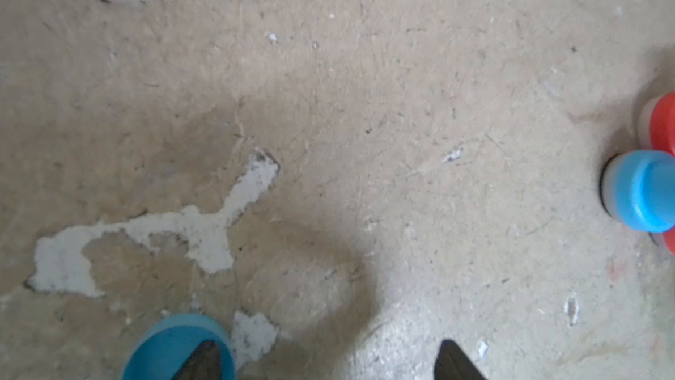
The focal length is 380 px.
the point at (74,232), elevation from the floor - 0.0 cm
